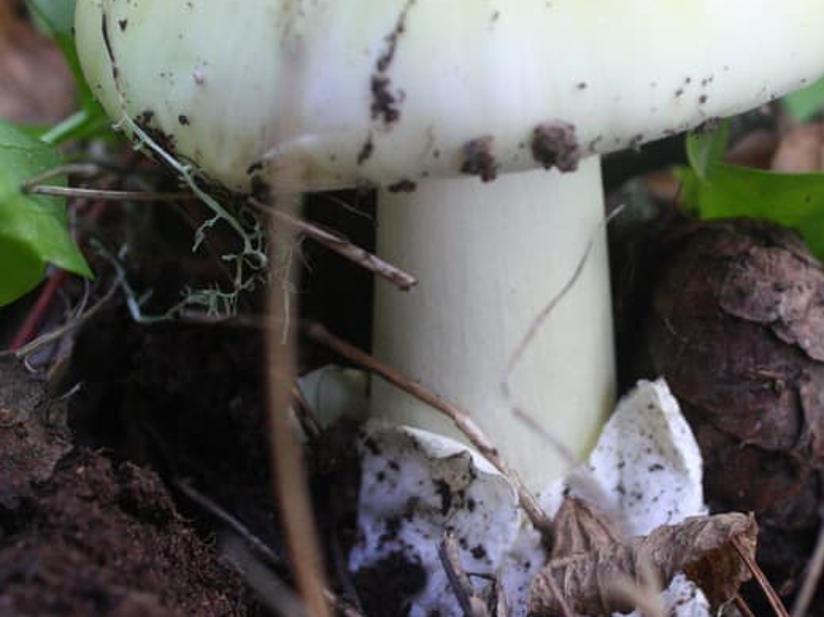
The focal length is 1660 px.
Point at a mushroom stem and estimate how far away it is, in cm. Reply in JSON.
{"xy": [502, 310], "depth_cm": 23.1}
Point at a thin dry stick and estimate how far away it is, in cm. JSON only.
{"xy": [310, 559], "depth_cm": 17.3}
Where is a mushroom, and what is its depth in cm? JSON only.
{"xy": [470, 21], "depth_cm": 18.5}
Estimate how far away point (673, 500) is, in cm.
23.2
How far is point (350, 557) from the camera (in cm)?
23.4
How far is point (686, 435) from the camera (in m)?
0.234
